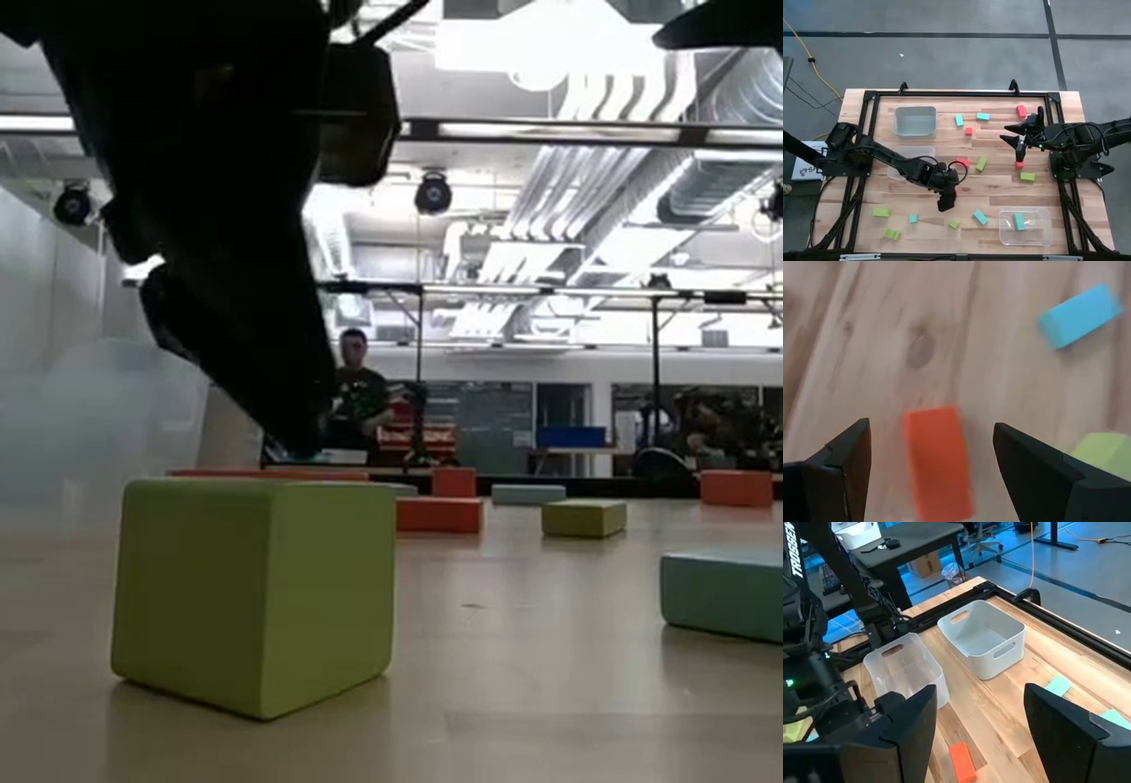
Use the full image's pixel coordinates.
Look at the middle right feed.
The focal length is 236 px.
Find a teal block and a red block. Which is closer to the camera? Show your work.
Teal block: pixel (1078, 315), depth ≈ 17.0 cm
Red block: pixel (938, 462), depth ≈ 12.6 cm
Depths: 12.6 < 17.0
Closer to the camera: red block
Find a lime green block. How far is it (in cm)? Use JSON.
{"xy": [1109, 456], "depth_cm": 15.1}
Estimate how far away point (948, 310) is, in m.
0.17
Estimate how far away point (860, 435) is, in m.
0.08
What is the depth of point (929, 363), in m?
0.16
